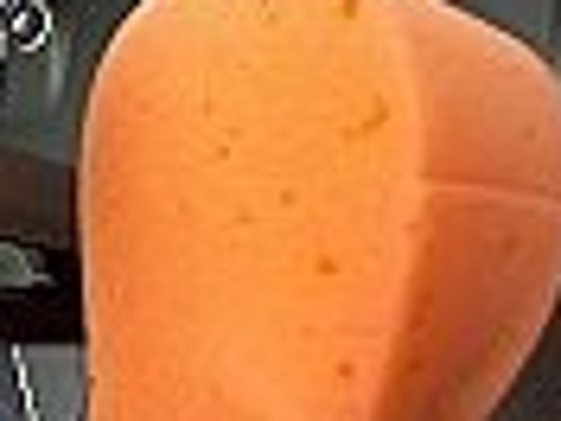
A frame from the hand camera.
Question: What's the z-distance of the spot at (x=41, y=226) from the camera in inches? No need to be exact. Reply in plain English.
Answer: 8 in, roughly.

Question: Tell me the distance from the viewpoint to the spot at (x=47, y=35). Use inches. No need to be exact. Reply in plain English.
Answer: Maybe 23 in.

Question: Work out whether the spot at (x=9, y=200) or the spot at (x=54, y=143) is the more distant one. Reply in plain English.
Answer: The more distant is the spot at (x=54, y=143).

Question: For this image, determine the depth of the spot at (x=54, y=405). Use inches. No need to be exact. Reply in plain English.
Answer: It's about 20 in away.

